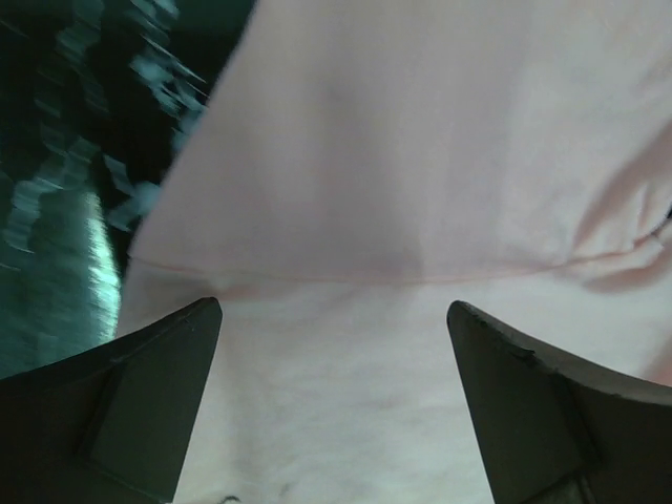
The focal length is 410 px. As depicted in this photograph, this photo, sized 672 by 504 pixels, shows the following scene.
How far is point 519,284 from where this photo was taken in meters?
0.194

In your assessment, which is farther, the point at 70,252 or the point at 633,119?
the point at 633,119

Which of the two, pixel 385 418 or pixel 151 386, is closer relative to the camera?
pixel 151 386

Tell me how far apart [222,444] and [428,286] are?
0.368 feet

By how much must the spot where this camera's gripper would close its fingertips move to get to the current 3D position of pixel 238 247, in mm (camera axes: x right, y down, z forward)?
(-34, -22, 0)

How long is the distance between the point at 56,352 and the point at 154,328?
0.204ft

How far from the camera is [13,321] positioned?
134 millimetres

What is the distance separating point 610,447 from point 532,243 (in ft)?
0.460

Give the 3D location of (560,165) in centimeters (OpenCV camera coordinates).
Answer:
(9.8, -4.0, 17.9)

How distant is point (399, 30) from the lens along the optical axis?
140 millimetres

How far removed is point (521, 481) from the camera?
0.298ft

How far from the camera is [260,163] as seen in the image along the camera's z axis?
142 millimetres

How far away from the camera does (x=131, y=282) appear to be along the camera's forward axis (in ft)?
0.465

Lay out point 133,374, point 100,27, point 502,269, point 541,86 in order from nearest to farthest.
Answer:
1. point 133,374
2. point 100,27
3. point 541,86
4. point 502,269

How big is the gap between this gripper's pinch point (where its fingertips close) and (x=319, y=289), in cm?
1.7

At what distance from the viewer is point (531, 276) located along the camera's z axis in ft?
0.640

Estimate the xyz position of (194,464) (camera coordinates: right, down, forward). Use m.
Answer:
(-0.061, 0.089, 0.173)

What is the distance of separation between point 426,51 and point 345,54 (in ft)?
0.100

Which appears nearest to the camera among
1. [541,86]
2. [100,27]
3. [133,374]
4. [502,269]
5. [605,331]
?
[133,374]

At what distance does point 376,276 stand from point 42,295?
0.119 metres

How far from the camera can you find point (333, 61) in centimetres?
13.7

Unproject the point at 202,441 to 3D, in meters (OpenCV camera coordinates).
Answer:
(-0.057, 0.078, 0.171)

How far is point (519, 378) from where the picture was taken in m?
0.092

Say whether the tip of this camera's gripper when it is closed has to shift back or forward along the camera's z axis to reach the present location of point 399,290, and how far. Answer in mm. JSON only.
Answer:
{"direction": "forward", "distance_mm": 26}

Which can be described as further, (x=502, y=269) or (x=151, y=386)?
(x=502, y=269)

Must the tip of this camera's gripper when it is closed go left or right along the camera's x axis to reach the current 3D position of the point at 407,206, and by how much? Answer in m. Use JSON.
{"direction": "right", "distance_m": 0.030}
